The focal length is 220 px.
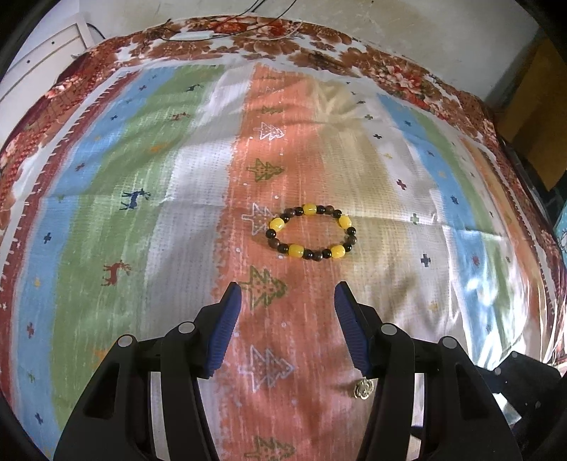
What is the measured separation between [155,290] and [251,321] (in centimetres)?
8.6

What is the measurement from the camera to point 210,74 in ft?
1.117

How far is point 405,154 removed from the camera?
0.324m

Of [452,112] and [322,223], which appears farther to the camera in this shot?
[452,112]

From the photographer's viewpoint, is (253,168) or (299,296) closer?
(299,296)

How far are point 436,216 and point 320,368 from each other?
26.2 cm

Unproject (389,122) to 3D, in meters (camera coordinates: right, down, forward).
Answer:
(0.213, -0.232, 0.376)

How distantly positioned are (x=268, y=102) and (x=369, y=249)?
0.279 metres

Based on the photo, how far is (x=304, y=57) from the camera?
0.468 metres

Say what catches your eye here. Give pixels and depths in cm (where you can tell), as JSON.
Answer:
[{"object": "beaded bracelet", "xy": [311, 232]}, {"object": "striped cloth", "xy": [141, 198], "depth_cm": 19.2}, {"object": "ring", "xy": [363, 387]}, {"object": "floral bedspread", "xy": [269, 38]}, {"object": "white cabinet", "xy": [46, 60]}]

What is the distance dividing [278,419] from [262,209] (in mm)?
196

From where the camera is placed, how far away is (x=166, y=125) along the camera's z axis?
0.251 meters

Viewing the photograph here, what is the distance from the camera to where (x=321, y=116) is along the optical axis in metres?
0.325

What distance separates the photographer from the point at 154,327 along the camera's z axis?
14.1cm

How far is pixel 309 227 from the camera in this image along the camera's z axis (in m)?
0.220

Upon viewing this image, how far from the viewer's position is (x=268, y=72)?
0.378 metres

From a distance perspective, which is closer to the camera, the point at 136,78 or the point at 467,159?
the point at 136,78

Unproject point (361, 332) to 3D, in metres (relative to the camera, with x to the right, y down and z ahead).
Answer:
(0.029, 0.039, 0.076)
